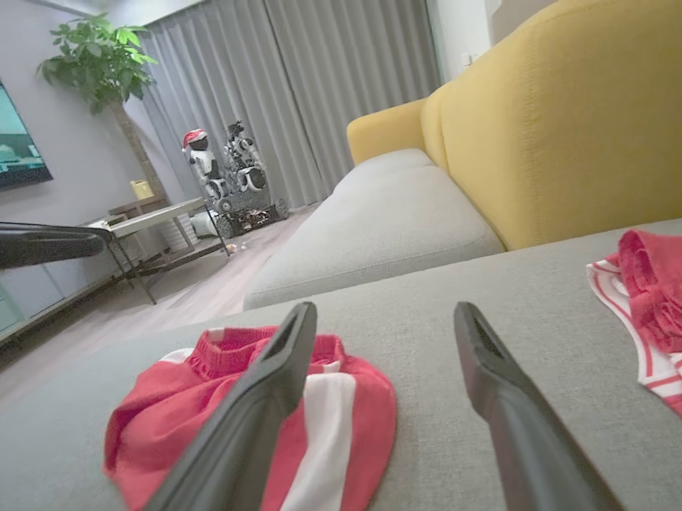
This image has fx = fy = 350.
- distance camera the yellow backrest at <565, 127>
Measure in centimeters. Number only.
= 49.6
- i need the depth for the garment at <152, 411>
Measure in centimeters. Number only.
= 23.5
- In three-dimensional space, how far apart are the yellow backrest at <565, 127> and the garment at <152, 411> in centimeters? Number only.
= 60.0
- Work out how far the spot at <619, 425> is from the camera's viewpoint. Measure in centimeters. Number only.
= 18.0
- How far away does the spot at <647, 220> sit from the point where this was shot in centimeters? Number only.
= 51.0
